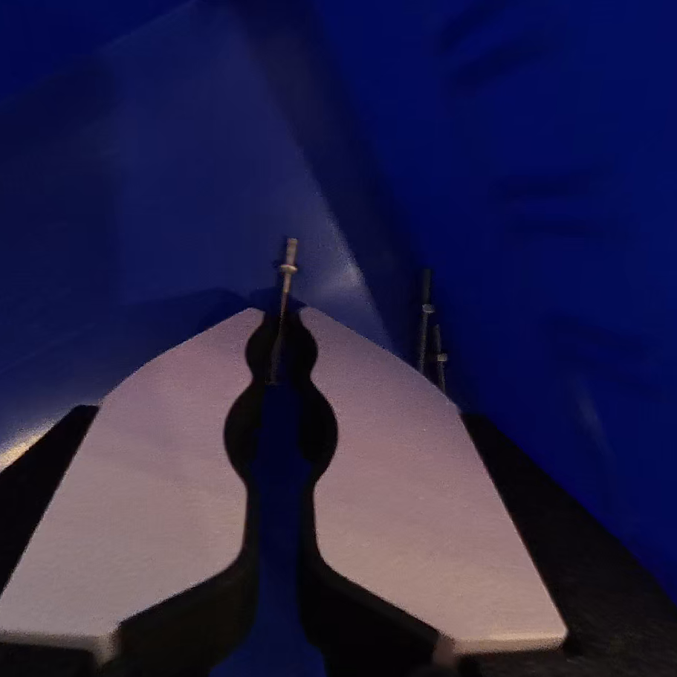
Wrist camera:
| the thin metal screw located at 282,295 distance to camera | 14 cm |
| direct distance the thin metal screw located at 282,295–the spot at 427,239 | 4 cm |
| farthest of the spot at 500,568 and the spot at 18,233 | the spot at 18,233 |
| lens-to-spot at 344,238 distance | 14 cm |
| Euclidean distance the spot at 344,238 to the spot at 432,400 | 6 cm |
